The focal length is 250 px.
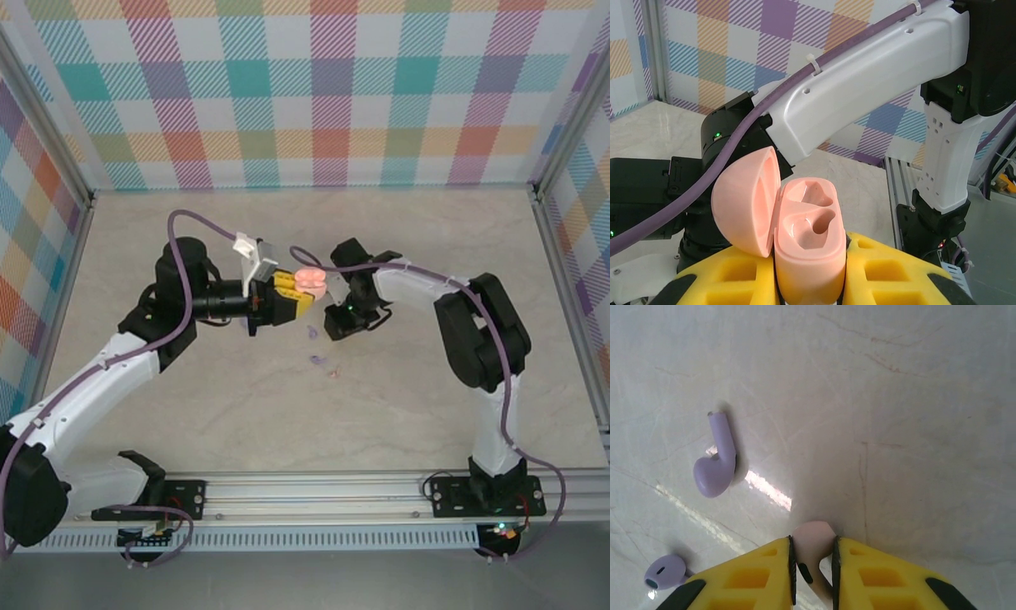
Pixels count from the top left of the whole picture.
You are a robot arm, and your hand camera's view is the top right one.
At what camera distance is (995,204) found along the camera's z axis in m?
0.689

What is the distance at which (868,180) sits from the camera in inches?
25.66

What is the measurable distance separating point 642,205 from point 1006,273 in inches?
25.18

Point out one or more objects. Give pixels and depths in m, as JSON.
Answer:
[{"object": "lid", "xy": [746, 200], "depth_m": 0.062}, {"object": "charging case", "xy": [810, 255], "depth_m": 0.061}]

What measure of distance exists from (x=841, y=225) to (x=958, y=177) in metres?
0.351

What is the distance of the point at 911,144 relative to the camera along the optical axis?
0.745 m

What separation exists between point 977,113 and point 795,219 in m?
0.253

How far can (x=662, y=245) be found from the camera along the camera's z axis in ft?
1.264

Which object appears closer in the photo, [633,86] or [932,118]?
[932,118]

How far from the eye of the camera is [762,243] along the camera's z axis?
0.211 ft

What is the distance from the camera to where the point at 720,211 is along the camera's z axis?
0.064m

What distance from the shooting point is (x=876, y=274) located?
67 millimetres

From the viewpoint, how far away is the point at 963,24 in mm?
193

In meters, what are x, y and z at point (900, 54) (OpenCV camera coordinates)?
(0.072, -0.077, 0.194)

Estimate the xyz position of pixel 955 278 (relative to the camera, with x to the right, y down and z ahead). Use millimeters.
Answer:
(274, 234, 463)

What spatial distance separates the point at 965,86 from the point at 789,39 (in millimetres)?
519

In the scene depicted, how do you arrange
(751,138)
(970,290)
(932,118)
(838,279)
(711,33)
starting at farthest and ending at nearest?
(711,33) > (970,290) > (932,118) > (751,138) > (838,279)
